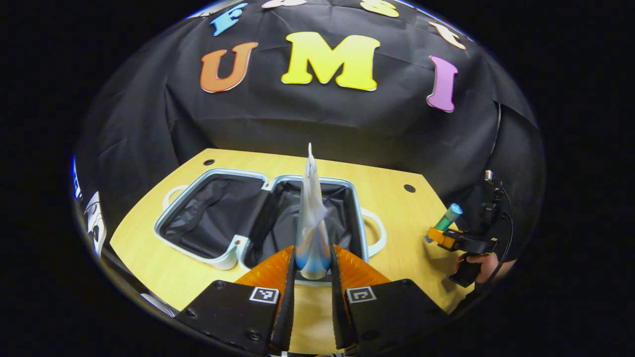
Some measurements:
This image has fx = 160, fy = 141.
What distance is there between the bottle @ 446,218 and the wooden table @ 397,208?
Around 18.4 cm.
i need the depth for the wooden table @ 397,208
Roughly 44.3 cm.
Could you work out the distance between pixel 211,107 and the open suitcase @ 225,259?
Roughly 69.5 cm.
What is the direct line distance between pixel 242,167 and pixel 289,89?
About 39.2 cm, straight-line.
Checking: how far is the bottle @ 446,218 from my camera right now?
I'd estimate 26.7 cm.
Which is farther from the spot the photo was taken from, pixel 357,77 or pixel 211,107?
It would be pixel 211,107.
